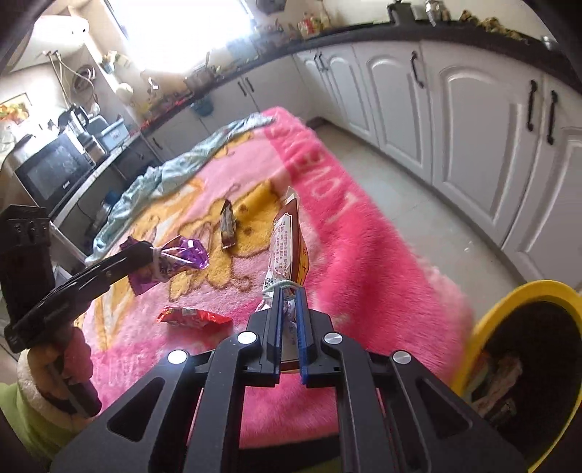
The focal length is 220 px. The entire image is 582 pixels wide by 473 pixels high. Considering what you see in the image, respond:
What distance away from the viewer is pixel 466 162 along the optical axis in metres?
0.52

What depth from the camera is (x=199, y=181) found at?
19.26 inches

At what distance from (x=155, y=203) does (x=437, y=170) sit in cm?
97.7

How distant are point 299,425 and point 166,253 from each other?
18.4 cm

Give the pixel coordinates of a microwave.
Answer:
[50, 171]

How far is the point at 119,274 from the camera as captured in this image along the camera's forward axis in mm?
129

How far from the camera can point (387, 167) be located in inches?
42.62

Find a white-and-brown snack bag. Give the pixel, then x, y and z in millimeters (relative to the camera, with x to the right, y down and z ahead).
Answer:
[287,237], at (-1, -2, 148)

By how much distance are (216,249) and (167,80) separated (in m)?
2.06

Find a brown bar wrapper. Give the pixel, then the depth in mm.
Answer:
[227,225], 303 mm

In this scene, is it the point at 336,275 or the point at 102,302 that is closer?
the point at 336,275

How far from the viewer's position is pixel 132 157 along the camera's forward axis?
1.38 metres

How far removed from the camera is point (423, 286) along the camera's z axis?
6.46 inches

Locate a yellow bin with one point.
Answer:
(483, 320)

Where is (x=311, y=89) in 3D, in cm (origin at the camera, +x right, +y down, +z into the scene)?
(16.9, -111.9, 139.3)

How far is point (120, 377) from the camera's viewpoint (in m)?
0.22

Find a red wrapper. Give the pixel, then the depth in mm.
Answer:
(192, 317), 224 mm

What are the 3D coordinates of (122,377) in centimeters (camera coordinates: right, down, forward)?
(-25.2, 20.9, 21.5)

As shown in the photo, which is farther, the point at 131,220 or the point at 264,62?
the point at 264,62

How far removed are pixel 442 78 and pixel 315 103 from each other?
1286mm

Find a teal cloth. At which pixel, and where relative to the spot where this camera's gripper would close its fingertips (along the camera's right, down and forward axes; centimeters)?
(163,178), offset (-35.4, -20.9, 41.2)

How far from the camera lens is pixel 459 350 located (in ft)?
0.41

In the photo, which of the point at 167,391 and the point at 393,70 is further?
the point at 393,70
